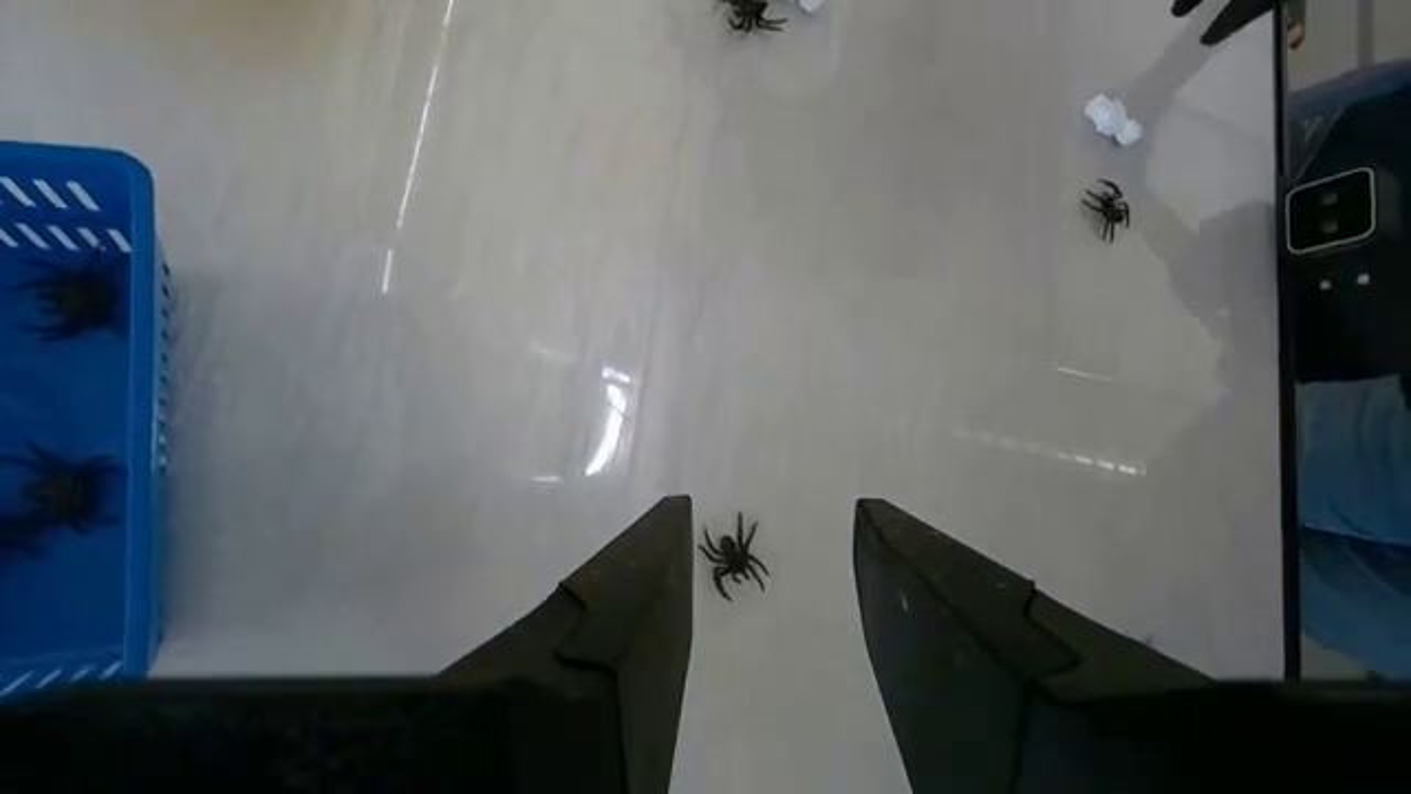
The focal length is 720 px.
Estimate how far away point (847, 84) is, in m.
0.34
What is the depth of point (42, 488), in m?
0.22
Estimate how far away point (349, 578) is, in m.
0.25
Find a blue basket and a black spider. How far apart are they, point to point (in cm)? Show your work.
Blue basket: pixel (84, 382), depth ≈ 22.2 cm
Black spider: pixel (80, 294), depth ≈ 22.3 cm
Difference in the image plane ≈ 2.8 cm
Depth difference = 22.3 − 22.2 = 0.1 cm
Total distance = √(difference in the image plane² + depth difference²) = √(2.8² + 0.1²) = 2.8 cm
